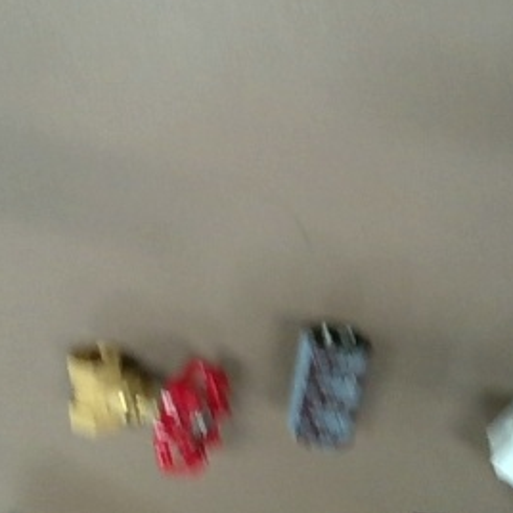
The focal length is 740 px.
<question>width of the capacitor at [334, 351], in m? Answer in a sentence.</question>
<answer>The real width of the capacitor at [334, 351] is roughly 0.029 m.</answer>
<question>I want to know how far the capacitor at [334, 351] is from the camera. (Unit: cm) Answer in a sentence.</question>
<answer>From the lens, the capacitor at [334, 351] is about 30.5 cm away.</answer>
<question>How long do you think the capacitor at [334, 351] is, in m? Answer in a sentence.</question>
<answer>Tip to tip, the capacitor at [334, 351] measures about 0.053 m.</answer>
